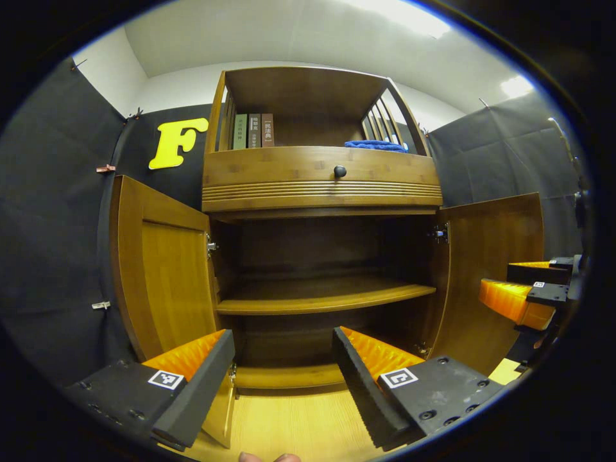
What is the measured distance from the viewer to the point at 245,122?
0.62 m

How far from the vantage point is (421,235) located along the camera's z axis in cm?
52.1

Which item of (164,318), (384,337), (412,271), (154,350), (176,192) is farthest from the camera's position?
(176,192)

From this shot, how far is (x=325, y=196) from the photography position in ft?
1.34

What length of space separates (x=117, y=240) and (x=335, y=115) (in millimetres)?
961

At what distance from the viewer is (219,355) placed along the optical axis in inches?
3.98

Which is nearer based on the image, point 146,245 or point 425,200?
point 146,245

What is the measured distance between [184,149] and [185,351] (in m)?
0.99

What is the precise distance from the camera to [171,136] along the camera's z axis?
75.1cm

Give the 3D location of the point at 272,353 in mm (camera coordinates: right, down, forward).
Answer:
(-107, 479, 580)

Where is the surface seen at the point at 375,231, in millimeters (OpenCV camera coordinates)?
(275, 1, 800)

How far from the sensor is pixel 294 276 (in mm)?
734

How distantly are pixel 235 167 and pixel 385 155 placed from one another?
342 mm

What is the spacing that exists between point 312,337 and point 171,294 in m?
0.68

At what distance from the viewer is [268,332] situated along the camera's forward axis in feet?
2.29

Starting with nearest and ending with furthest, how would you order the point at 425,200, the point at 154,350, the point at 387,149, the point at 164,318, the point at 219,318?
the point at 154,350, the point at 164,318, the point at 219,318, the point at 425,200, the point at 387,149

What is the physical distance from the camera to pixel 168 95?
790 mm

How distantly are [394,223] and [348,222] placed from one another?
180 millimetres

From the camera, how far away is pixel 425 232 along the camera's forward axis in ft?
1.65

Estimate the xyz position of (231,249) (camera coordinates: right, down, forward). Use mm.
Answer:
(-228, 64, 578)

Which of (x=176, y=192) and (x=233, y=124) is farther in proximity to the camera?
(x=176, y=192)

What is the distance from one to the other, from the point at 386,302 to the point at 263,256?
466 millimetres

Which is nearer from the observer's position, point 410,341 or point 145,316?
point 145,316
